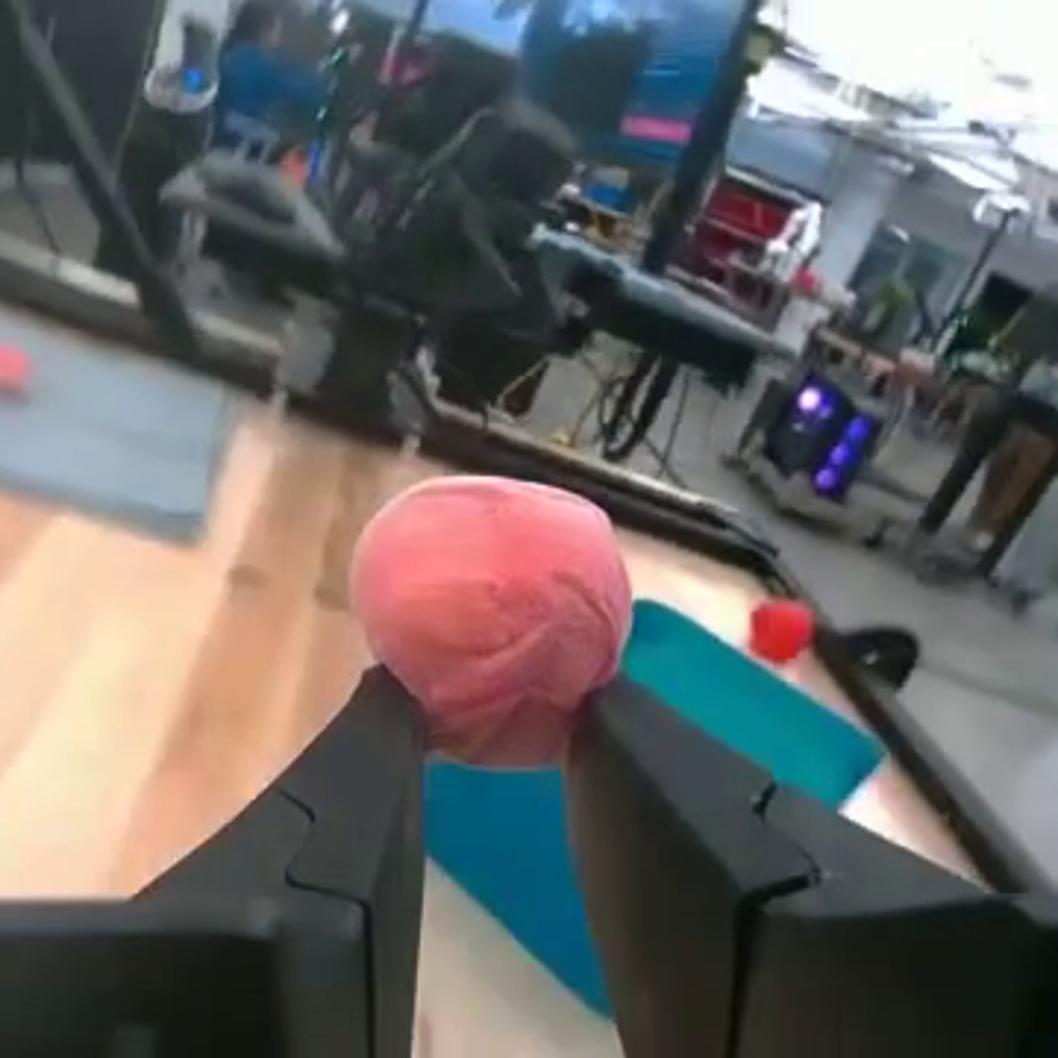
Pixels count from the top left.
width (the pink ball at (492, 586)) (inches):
1.1
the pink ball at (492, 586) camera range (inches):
3.8
